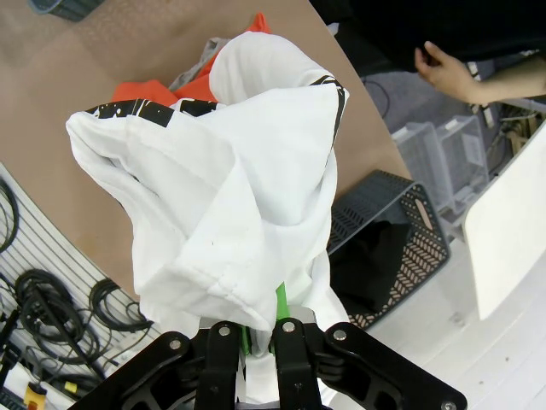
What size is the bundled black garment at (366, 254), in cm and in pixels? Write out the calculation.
Physical size ≈ 16.0 cm
Edge pixels: (350, 314), (376, 223)
Size in pixels = √((376 − 350)² + (314 − 223)²) = 95 px
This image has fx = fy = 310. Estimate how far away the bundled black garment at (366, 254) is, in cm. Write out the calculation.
Depth = focal length × physical size ÷ size in pixels = 310 × 16.0 ÷ 95 = 52.2 cm
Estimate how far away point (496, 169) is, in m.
1.83
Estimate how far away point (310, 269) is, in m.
0.14
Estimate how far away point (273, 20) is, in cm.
44.3
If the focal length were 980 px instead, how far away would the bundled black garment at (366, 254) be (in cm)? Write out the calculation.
Depth = focal length × physical size ÷ size in pixels = 980 × 16.0 ÷ 95 = 165.1 cm
